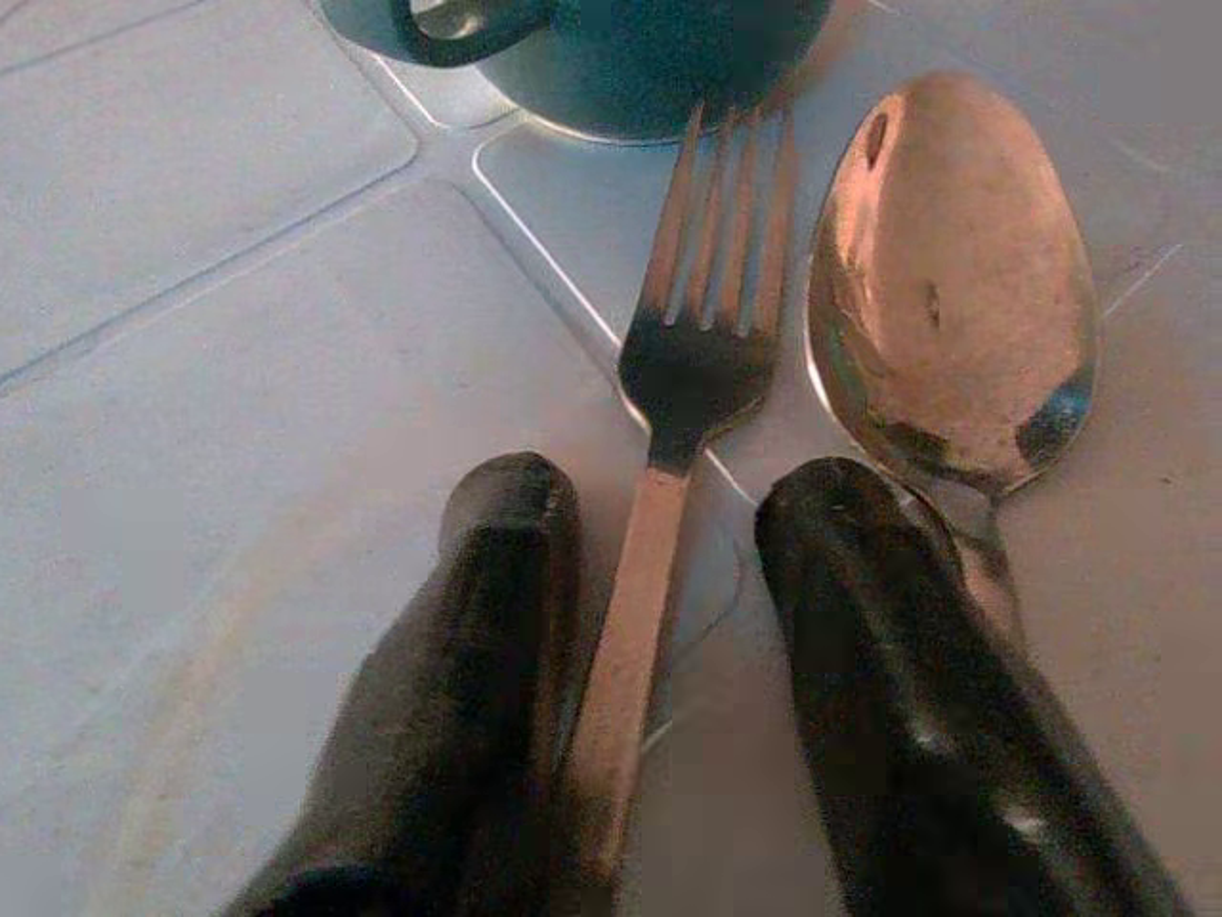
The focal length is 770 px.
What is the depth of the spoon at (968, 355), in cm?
10.4
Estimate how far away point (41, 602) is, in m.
0.101
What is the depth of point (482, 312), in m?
0.123
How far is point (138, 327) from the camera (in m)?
0.125
